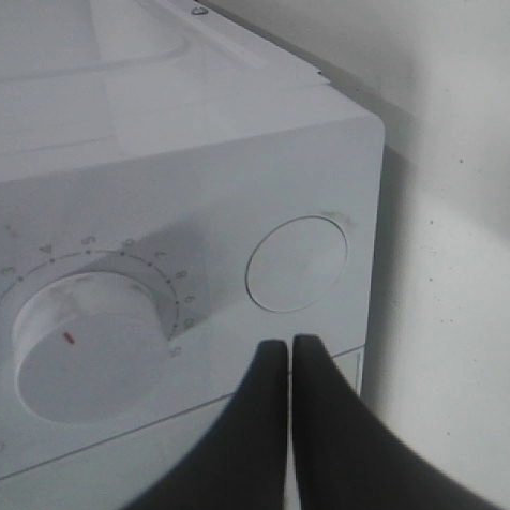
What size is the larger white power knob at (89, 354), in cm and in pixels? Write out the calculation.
Actual span ≈ 3.9 cm
Endpoints: (82, 273), (96, 420)
Span in pixels = √((96 - 82)² + (420 - 273)²) = 148 px
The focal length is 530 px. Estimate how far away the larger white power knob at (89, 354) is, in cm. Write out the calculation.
Distance from the camera = focal length · actual span / span in pixels = 530 · 3.9 / 148 = 14.0 cm
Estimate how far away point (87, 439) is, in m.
0.165
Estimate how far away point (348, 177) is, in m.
0.160
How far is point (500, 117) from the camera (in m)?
0.141
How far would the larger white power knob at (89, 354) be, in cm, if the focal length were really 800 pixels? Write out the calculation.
Distance from the camera = focal length · actual span / span in pixels = 800 · 3.9 / 148 = 21.1 cm
